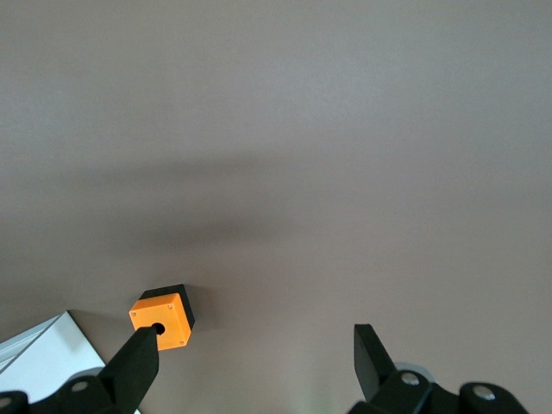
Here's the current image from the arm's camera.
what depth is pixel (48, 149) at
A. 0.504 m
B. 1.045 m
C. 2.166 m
A

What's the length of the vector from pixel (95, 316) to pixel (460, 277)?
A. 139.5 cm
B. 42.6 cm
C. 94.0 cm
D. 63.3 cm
D

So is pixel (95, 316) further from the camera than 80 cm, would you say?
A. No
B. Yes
A

